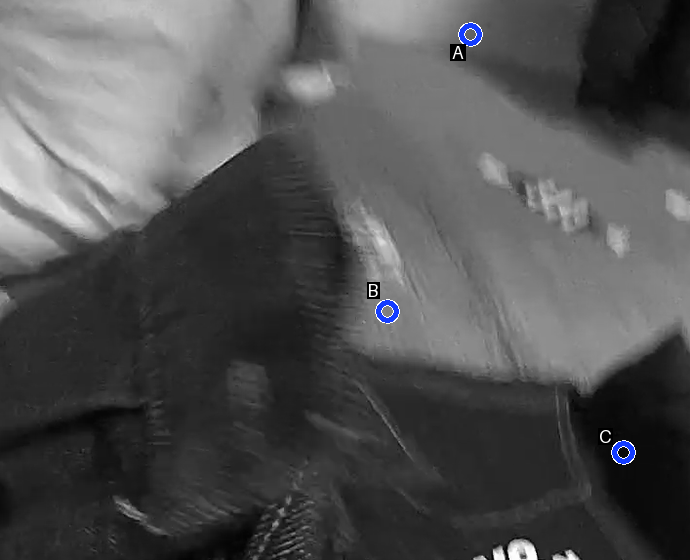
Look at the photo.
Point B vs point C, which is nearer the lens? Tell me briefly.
Point C.
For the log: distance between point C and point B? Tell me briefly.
Somewhere around 17.4 cm.
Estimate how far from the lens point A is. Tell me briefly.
That's 93.0 cm.
